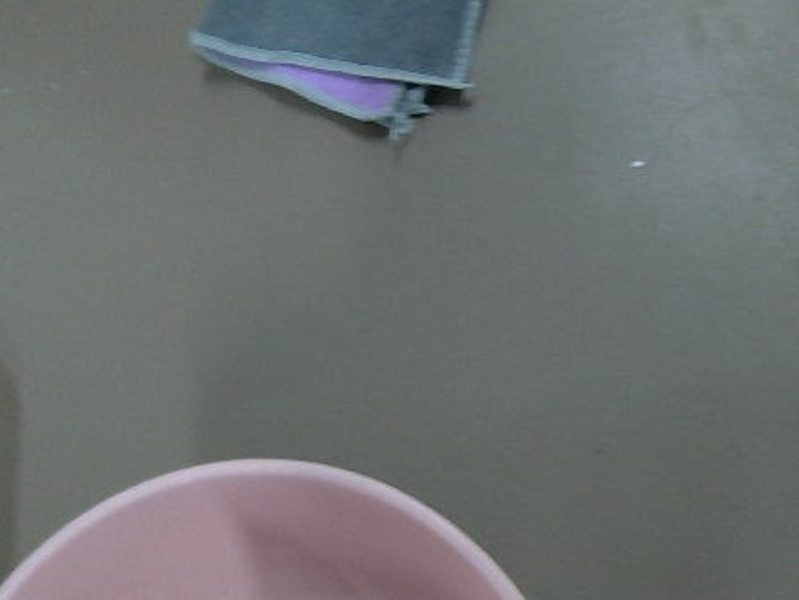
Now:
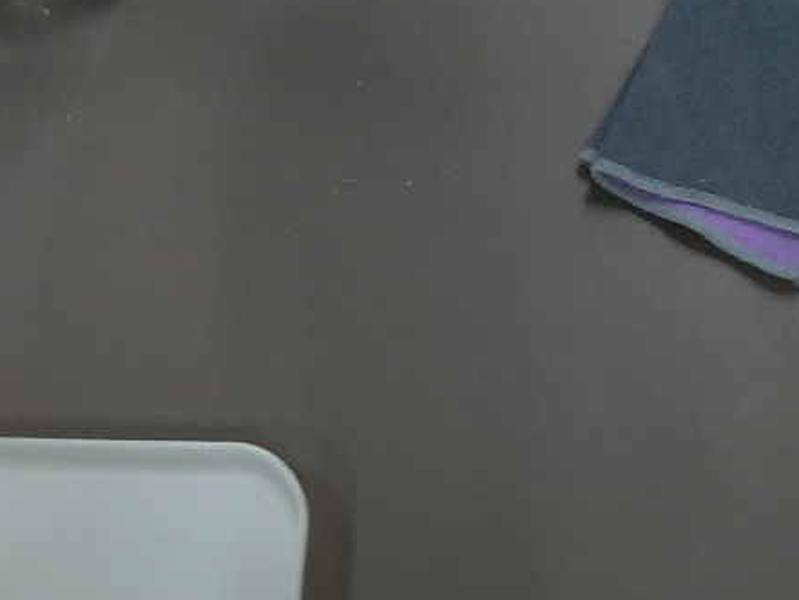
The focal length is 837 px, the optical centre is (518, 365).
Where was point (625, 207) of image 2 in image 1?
[235, 78]
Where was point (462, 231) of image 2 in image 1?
[99, 122]
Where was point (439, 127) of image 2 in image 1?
[79, 33]
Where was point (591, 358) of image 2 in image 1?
[208, 218]
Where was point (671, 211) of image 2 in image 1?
[266, 73]
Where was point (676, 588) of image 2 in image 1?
[281, 410]
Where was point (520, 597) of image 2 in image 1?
[151, 435]
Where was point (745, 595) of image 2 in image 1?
[340, 409]
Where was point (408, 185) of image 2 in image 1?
[54, 89]
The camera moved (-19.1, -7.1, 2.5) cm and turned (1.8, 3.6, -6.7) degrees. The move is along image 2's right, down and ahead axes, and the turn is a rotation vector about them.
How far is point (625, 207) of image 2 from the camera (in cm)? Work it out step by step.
Same point in image 1: (235, 78)
Lens distortion: small
Without the rotation = (235, 78) rotated by (-1.8, -3.6, 6.7) degrees = (213, 67)
Parallax in x = 213 − 625 = -412 px
Pixels from centre = 213 − 518 = -305 px
Depth = (focal length × move right − pixels from centre × move ahead) ÷ parallax = (837 × (-19.1) − (-305) × 2.5) ÷ (-412) = (-15986.7 − (-762.5)) ÷ (-412) = -15224.2 ÷ (-412) = 37.0 cm
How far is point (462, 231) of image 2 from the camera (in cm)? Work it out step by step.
Same point in image 1: (99, 122)
Lens distortion: small
Without the rotation = (99, 122) rotated by (-1.8, -3.6, 6.7) degrees = (67, 91)
Parallax in x = 67 − 462 = -395 px
Pixels from centre = 67 − 518 = -451 px
Depth = (focal length × move right − pixels from centre × move ahead) ÷ parallax = (837 × (-19.1) − (-451) × 2.5) ÷ (-395) = (-15986.7 − (-1127.5)) ÷ (-395) = -14859.2 ÷ (-395) = 37.6 cm
